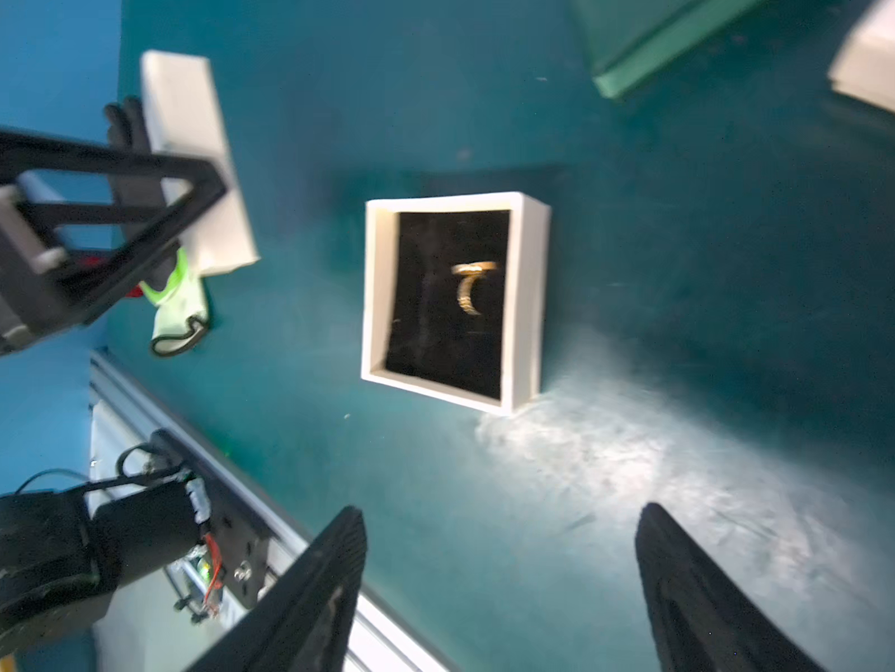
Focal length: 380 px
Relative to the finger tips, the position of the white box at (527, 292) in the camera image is higher.
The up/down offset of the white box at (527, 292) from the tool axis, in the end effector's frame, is 3 centimetres up.
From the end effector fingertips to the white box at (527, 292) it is 9 centimetres.
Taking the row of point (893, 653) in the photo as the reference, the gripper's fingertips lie above it.
